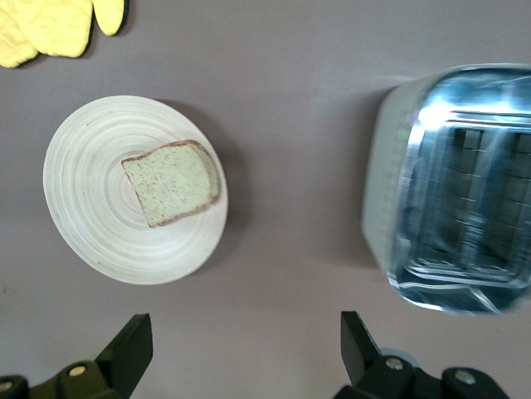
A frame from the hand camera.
Input: Estimate the camera's range to the bread. Answer in m.
Output: 0.489 metres
Input: Tell me the width of the plate in the real world. Answer in m.
Output: 0.305 metres
Input: Need to know the nearer one: the plate or the toaster.
Output: The toaster
